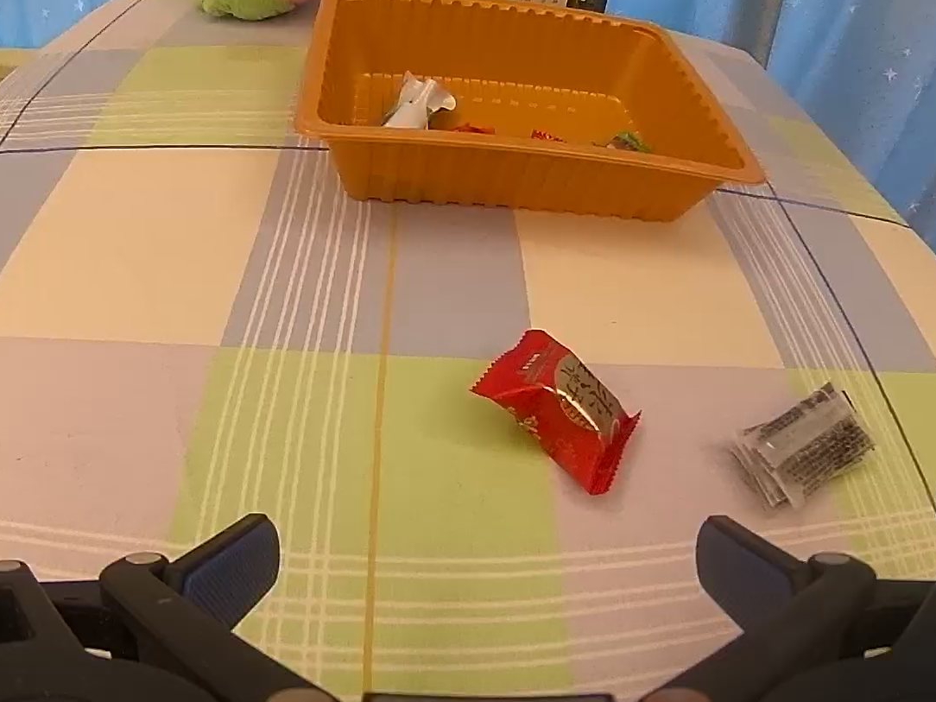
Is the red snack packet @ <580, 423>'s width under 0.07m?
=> Yes.
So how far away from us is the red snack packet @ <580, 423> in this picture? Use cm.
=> Close to 24.9cm.
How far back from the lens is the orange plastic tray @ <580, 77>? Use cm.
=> I'd say 48.3cm.
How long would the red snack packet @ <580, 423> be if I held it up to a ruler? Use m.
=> I'd put the red snack packet @ <580, 423> at 0.064m.
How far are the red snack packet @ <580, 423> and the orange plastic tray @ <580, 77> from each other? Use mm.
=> Around 349mm.
